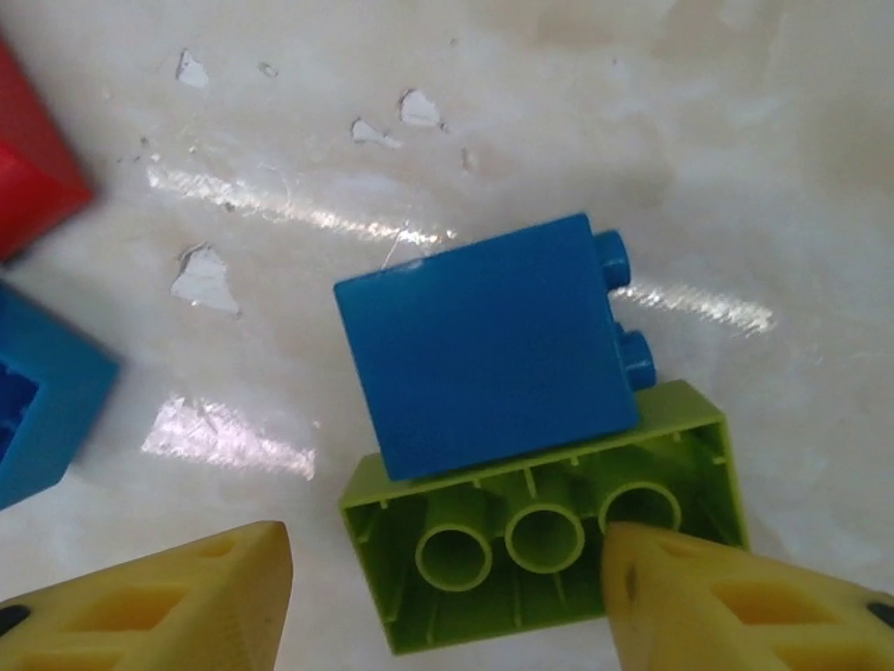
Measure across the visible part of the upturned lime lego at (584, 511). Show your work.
Physical size ≈ 6.2 cm
Edge pixels: (362, 565), (733, 475)
Apparent size = √((733 - 362)² + (565 - 475)²) = 382 px
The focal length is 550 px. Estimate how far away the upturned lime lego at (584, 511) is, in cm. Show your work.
Distance = focal length · physical size / apparent size = 550 · 6.2 / 382 = 8.9 cm
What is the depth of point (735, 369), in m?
0.11
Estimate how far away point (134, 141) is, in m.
0.11
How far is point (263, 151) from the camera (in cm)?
11.1
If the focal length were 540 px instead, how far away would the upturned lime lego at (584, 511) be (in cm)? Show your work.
Distance = focal length · physical size / apparent size = 540 · 6.2 / 382 = 8.8 cm
